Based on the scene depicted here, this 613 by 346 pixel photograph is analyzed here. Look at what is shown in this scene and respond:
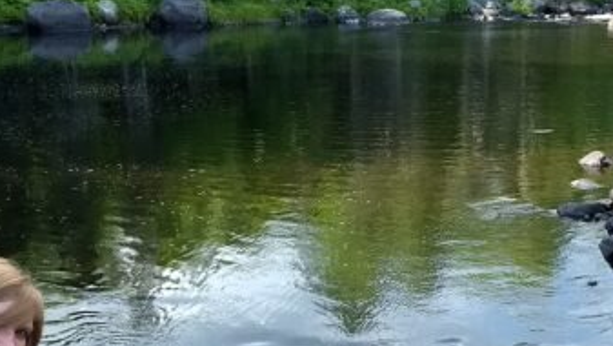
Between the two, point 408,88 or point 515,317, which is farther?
point 408,88

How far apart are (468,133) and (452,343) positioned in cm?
1292

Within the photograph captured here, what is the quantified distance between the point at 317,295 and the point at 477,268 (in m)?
2.30

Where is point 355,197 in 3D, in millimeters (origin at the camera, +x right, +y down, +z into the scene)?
(808, 405, 18198)

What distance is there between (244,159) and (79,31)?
31972 millimetres

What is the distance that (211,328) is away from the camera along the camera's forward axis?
12108 millimetres

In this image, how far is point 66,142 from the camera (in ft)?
77.0

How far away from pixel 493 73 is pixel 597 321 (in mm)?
23289

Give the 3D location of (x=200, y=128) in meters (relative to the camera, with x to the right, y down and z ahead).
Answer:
(-2.34, -0.98, 25.14)

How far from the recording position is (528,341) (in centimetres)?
1160

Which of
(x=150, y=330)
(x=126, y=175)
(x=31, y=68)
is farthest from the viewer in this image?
(x=31, y=68)

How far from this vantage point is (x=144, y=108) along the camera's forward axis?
2824 centimetres

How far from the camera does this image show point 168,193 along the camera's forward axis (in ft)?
61.2

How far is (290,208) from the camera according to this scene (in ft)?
57.6

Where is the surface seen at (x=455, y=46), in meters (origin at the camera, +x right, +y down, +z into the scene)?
(6.03, -5.08, 45.00)

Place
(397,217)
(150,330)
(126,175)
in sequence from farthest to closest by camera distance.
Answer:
1. (126,175)
2. (397,217)
3. (150,330)

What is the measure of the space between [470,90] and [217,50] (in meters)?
15.4

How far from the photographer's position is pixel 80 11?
51898mm

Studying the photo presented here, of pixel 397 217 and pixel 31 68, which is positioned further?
pixel 31 68

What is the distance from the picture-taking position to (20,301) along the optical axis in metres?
3.45

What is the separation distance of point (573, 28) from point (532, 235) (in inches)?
1598

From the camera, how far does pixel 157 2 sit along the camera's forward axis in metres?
56.6

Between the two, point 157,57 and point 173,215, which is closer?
point 173,215
